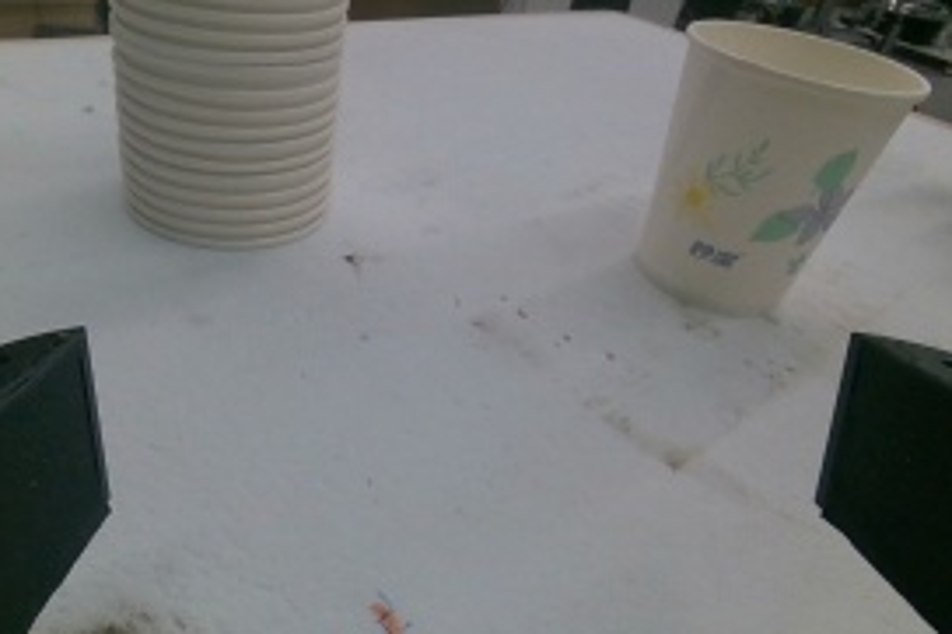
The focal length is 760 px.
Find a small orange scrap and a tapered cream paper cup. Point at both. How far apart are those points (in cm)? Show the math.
Small orange scrap: pixel (386, 628), depth ≈ 14.5 cm
Tapered cream paper cup: pixel (775, 169), depth ≈ 23.2 cm
Difference across the image ≈ 16.1 cm
Depth difference = 23.2 - 14.5 = 8.7 cm
Distance = √(difference across the image² + depth difference²) = √(16.1² + 8.7²) = 18.3 cm
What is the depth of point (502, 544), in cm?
16.7
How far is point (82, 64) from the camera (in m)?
0.37
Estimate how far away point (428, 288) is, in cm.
25.0
